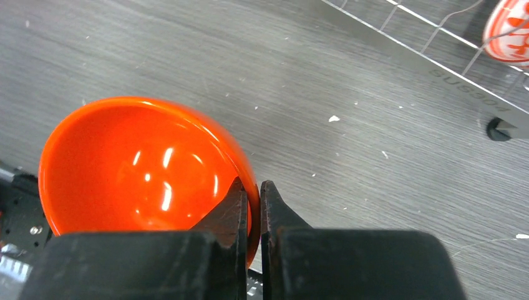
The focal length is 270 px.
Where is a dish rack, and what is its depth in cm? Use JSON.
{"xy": [476, 75], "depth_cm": 26.4}
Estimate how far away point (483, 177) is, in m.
0.272
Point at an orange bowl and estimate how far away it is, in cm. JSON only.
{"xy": [142, 162], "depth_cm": 15.6}
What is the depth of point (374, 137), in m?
0.280
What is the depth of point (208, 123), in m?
0.111
